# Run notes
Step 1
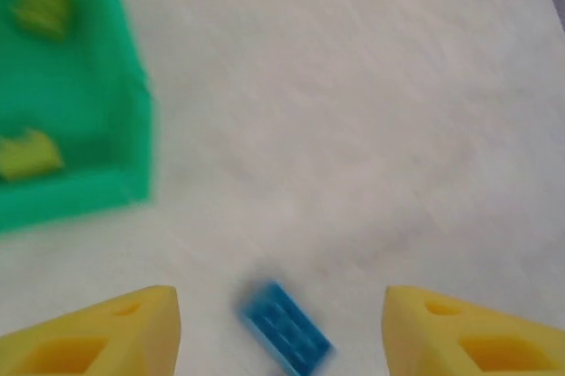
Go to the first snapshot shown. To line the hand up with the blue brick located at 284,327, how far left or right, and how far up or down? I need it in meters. right by 0.00 and down by 0.17
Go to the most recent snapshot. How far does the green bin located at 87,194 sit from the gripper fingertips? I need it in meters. 0.20
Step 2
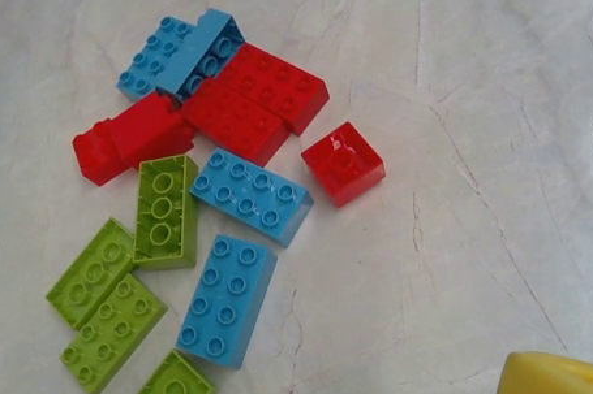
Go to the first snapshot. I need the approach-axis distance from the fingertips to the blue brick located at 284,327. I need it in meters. 0.15
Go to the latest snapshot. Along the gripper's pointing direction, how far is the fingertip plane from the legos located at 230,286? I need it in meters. 0.15
